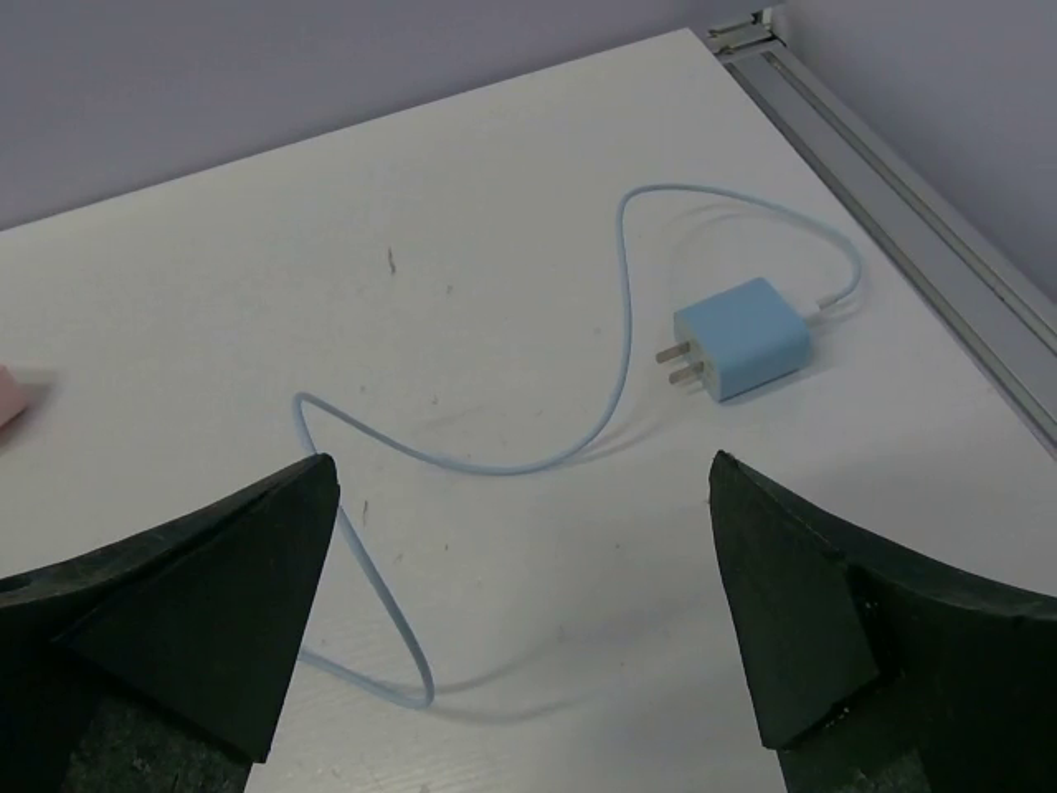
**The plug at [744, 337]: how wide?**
0.053m

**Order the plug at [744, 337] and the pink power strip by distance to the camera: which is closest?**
the plug

